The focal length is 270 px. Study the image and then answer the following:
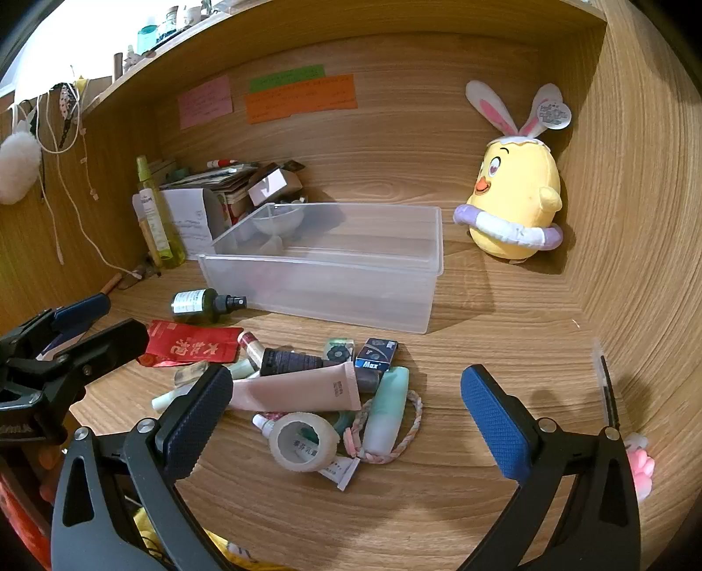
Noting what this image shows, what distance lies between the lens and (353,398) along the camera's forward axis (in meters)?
0.171

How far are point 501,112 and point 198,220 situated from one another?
1.663 ft

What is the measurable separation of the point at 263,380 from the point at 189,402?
0.340 feet

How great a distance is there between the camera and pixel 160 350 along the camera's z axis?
23.7 centimetres

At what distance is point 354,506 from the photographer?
0.133 m

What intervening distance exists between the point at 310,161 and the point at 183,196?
23.4cm

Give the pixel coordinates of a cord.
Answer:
(77, 211)

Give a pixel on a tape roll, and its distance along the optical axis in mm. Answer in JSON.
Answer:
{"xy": [303, 442], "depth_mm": 159}

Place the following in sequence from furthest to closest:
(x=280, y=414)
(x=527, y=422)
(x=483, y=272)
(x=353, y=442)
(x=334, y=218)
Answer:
(x=334, y=218) > (x=483, y=272) > (x=280, y=414) > (x=353, y=442) > (x=527, y=422)

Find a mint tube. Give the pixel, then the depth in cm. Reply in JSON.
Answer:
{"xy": [386, 411], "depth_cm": 17.3}

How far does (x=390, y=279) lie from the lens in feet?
0.732

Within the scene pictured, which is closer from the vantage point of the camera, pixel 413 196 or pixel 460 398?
pixel 460 398

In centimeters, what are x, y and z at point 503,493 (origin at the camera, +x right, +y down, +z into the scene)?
(10.5, 13.4, 12.0)

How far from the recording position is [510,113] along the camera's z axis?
0.308 metres

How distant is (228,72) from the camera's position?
1.177ft

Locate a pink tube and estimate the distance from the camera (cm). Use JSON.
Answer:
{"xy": [303, 389], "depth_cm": 17.1}

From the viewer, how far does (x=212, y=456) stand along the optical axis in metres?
0.163

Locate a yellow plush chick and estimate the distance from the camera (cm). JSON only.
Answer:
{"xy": [518, 207], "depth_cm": 26.6}

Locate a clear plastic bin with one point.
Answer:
(334, 272)

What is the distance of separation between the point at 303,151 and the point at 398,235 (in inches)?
9.59

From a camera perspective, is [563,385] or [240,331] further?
[240,331]

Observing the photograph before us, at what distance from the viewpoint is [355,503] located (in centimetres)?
13.5

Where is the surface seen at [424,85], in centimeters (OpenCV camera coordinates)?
(12.7, -32.9, 32.6)
